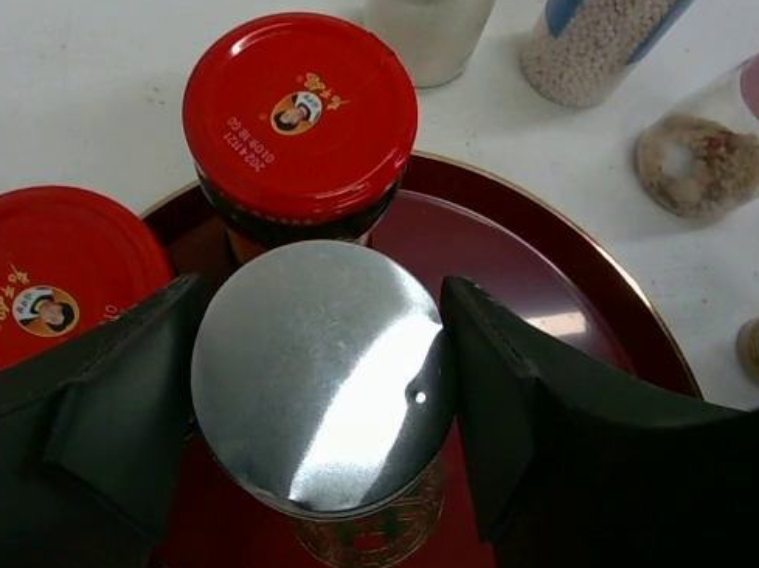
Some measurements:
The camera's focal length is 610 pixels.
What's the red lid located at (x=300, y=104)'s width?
0.065 m.
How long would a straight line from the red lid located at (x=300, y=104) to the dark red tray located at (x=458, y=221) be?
0.158 m.
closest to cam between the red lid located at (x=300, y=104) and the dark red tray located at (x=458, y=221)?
The red lid.
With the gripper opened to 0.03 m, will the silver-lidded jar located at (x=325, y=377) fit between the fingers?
Nope.
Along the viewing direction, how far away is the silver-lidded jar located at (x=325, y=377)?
0.115 m.
